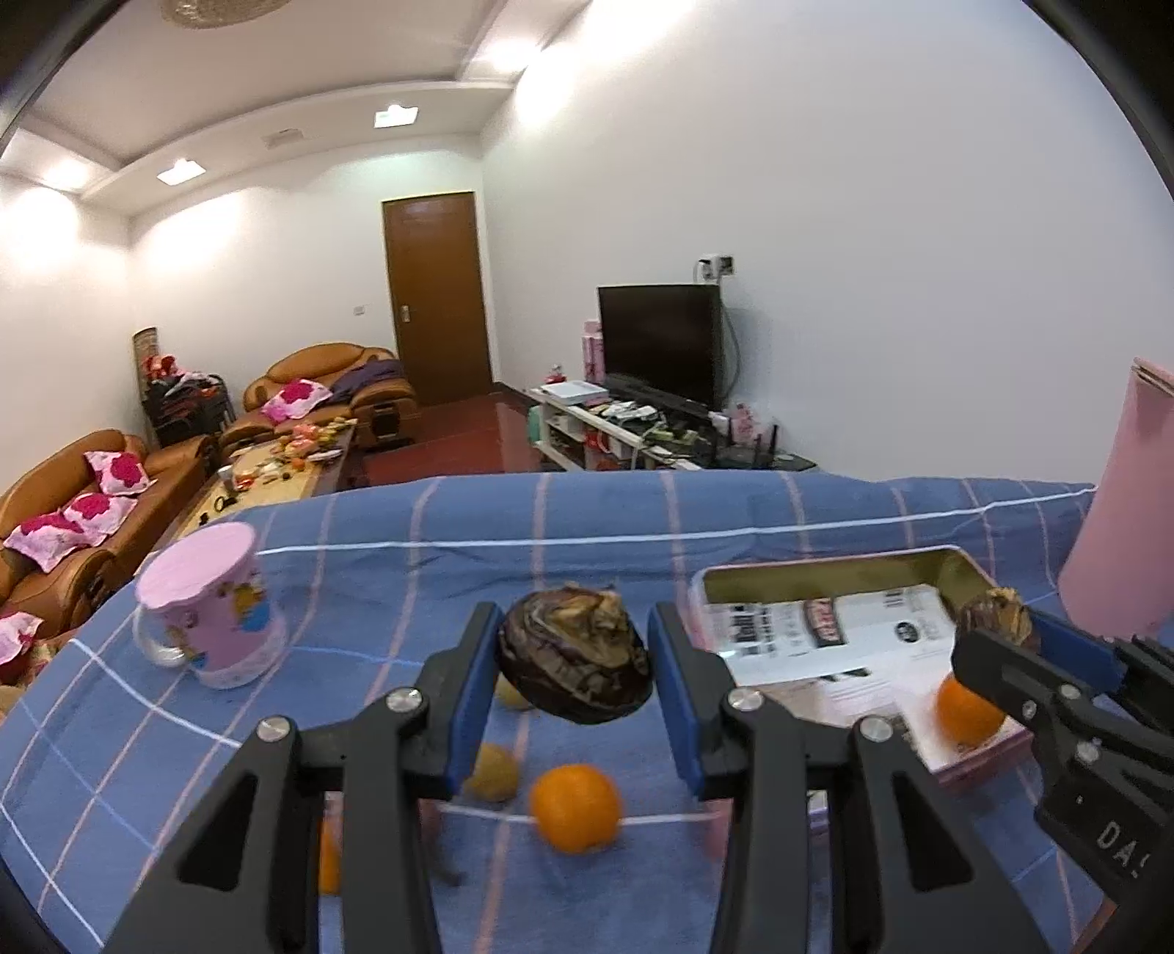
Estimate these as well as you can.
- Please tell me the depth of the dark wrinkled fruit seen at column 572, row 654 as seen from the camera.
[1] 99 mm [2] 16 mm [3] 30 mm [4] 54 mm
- [1] 99 mm
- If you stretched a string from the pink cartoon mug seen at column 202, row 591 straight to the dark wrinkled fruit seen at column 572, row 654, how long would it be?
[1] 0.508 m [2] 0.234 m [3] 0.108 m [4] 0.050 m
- [2] 0.234 m
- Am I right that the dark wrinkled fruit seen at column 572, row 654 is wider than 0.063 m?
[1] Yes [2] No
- [2] No
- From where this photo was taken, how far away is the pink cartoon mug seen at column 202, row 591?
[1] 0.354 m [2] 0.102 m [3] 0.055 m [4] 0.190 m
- [4] 0.190 m
